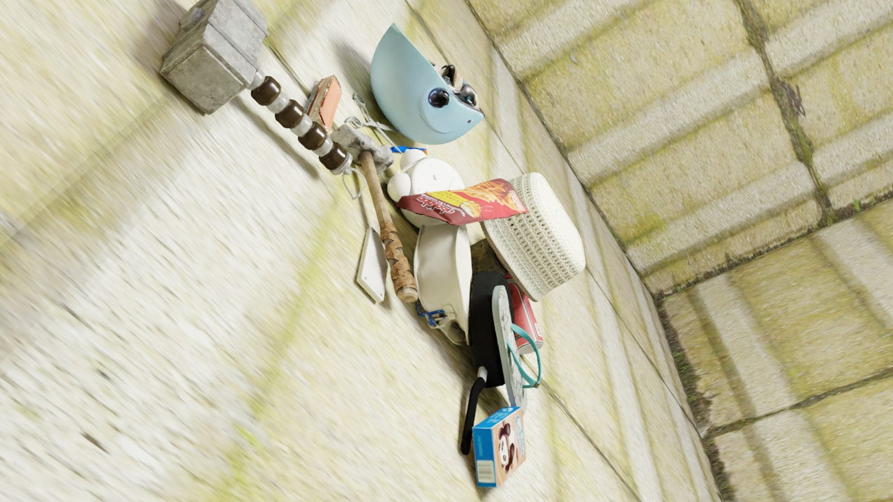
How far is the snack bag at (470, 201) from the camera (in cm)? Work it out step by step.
Edges: (398, 207), (513, 186)
True size ≈ 19.7 cm
Apparent size = √((513 - 398)² + (207 - 186)²) = 117 px
Focal length ≈ 640 px
Distance from the camera = focal length × true size / apparent size = 640 × 19.7 / 117 = 107.8 cm
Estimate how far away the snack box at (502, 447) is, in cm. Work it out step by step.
Edges: (496, 411), (501, 484)
True size ≈ 11.2 cm
Apparent size = √((501 - 496)² + (484 - 411)²) = 73 px
Distance from the camera = focal length × true size / apparent size = 640 × 11.2 / 73 = 98.2 cm
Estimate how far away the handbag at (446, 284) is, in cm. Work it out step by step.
Edges: (448, 223), (448, 340)
True size ≈ 19.6 cm
Apparent size = 340 - 223 = 117 px
Distance from the camera = focal length × true size / apparent size = 640 × 19.6 / 117 = 107.2 cm
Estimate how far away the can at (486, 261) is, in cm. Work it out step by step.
Edges: (471, 244), (504, 278)
True size ≈ 9.6 cm
Apparent size = √((504 - 471)² + (278 - 244)²) = 47 px
Distance from the camera = focal length × true size / apparent size = 640 × 9.6 / 47 = 130.7 cm
